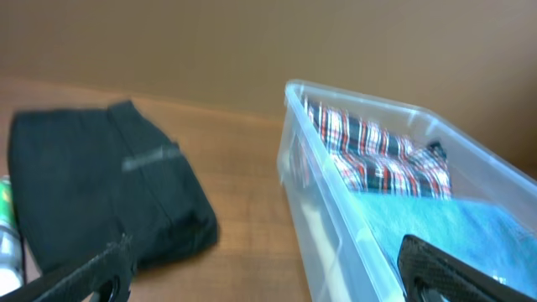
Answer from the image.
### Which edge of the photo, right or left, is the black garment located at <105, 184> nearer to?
left

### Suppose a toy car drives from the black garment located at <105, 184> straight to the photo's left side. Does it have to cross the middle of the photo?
no

